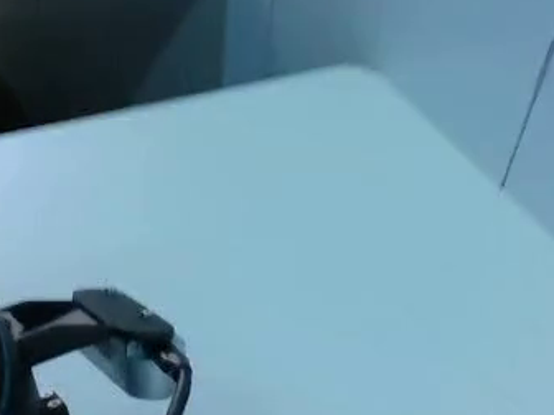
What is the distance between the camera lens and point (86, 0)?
1.733 meters

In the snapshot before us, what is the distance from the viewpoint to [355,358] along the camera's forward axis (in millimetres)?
727

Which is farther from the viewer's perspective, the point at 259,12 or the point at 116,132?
the point at 259,12

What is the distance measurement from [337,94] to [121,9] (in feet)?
2.314

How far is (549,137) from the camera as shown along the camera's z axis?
0.853 metres

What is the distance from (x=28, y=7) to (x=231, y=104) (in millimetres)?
1091

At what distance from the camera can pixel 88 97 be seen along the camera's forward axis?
1.839 meters

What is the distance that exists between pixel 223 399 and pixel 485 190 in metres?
0.359

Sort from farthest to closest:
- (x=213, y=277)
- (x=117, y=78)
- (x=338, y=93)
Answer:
(x=117, y=78) → (x=338, y=93) → (x=213, y=277)

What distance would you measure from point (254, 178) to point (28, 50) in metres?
1.267

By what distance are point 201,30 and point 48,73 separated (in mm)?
700

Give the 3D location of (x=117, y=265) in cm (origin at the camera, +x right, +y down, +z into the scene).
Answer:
(-12.2, 4.5, 76.8)

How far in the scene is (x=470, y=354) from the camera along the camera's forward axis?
747 millimetres

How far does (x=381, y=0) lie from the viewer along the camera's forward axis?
3.328 feet

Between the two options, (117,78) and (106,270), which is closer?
(106,270)

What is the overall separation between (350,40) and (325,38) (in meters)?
0.048

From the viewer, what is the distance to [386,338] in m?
0.747

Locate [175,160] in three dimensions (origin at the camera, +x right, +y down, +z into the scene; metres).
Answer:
(-0.089, -0.041, 0.885)

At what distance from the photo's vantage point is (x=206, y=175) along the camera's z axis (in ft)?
2.868

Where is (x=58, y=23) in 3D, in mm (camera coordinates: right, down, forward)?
(-400, -337, 1869)

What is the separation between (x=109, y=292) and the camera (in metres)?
0.443

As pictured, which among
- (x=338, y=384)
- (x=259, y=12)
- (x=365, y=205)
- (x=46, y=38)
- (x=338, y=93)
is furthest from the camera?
(x=46, y=38)
